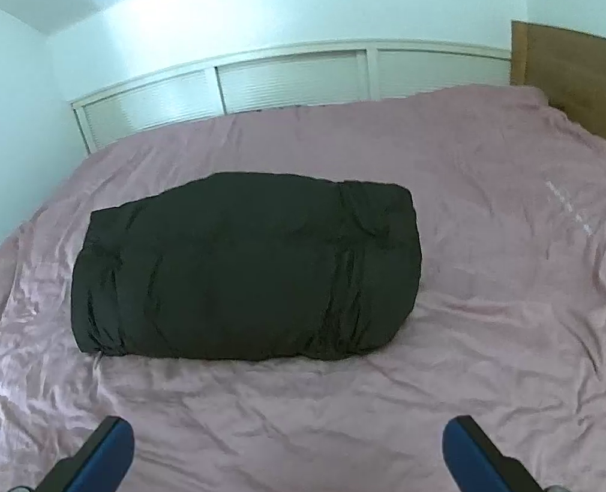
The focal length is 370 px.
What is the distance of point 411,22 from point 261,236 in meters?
1.515

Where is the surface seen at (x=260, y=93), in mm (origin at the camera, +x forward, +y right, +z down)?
(1663, -196, -742)

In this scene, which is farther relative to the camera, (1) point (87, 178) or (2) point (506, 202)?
(1) point (87, 178)

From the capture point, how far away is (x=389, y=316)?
44.5cm

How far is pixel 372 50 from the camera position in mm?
1528

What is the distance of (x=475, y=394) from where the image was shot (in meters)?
0.402

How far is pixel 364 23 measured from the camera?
1.450 meters

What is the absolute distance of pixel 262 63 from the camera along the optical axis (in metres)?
1.576

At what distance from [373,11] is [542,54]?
760 millimetres

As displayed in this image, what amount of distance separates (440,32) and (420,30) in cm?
9.7

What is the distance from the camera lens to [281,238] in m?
0.476

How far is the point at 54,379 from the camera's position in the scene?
0.463m

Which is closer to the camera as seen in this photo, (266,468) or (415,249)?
(266,468)

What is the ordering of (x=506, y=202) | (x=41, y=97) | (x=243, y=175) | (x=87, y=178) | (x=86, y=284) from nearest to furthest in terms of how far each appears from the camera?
(x=86, y=284) → (x=243, y=175) → (x=506, y=202) → (x=87, y=178) → (x=41, y=97)

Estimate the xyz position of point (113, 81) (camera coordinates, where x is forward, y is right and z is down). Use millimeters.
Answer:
(1540, -912, -861)

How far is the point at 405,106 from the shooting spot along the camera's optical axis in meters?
1.270

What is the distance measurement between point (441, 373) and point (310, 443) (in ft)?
0.637

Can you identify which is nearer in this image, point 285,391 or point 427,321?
point 285,391

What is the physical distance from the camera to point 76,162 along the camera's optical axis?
5.472 ft

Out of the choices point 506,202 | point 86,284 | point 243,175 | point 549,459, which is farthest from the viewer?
point 506,202

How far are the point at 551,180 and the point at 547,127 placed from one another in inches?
14.26

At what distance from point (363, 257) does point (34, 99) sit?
1.764 meters

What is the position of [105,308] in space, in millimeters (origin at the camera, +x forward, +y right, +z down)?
(456, -275, 78)
